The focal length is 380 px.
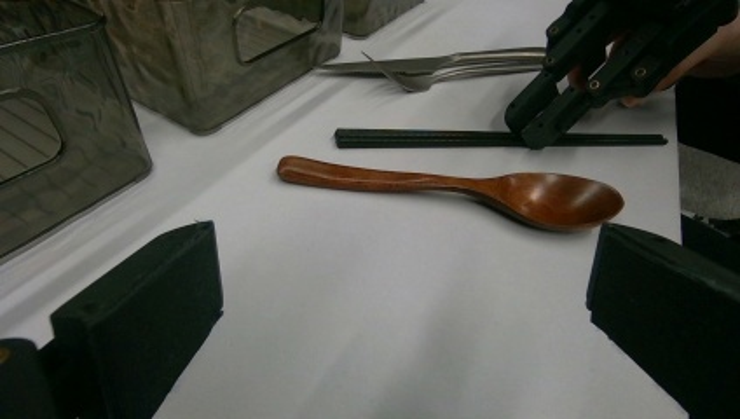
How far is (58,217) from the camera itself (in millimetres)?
170

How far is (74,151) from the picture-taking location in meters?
0.16

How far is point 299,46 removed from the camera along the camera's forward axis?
0.26 metres

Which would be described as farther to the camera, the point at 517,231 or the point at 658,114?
the point at 658,114

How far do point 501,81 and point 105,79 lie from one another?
0.909 ft

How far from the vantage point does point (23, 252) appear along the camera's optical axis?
0.533 feet

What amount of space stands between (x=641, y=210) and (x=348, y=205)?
177 millimetres

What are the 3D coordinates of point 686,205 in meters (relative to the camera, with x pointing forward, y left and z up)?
(1.127, -0.949, 0.014)

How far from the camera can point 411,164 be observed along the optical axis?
23.1 cm

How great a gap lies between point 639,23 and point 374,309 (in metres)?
0.23

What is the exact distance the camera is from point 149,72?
21.4cm

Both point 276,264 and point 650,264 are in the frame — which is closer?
point 650,264

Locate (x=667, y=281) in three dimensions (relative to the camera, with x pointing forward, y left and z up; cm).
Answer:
(6.6, -5.2, -1.3)

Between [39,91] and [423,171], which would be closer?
[39,91]

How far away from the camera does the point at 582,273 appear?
19.0cm

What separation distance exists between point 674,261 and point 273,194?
0.17 m

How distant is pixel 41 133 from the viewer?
0.21m
